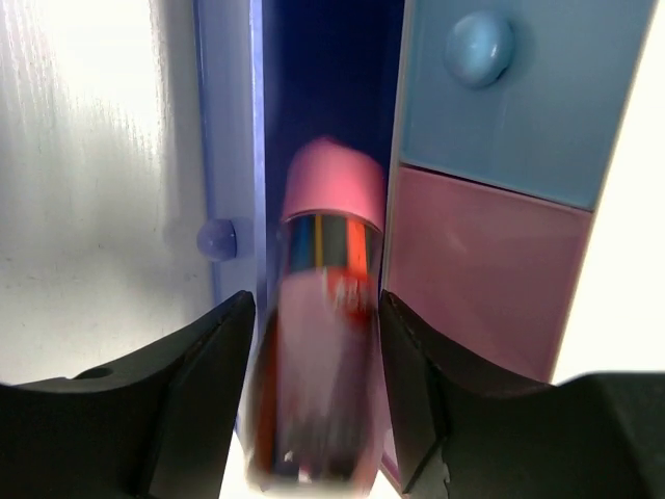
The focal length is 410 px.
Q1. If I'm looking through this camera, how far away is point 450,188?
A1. 13.8 centimetres or so.

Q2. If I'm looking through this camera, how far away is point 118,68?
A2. 17.0 centimetres or so.

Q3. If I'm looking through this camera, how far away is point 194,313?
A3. 22.5 centimetres or so.

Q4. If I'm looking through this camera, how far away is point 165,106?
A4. 18.3 centimetres or so.

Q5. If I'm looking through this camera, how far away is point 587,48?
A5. 9.4 centimetres or so.

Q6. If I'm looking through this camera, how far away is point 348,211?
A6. 15.1 centimetres or so.

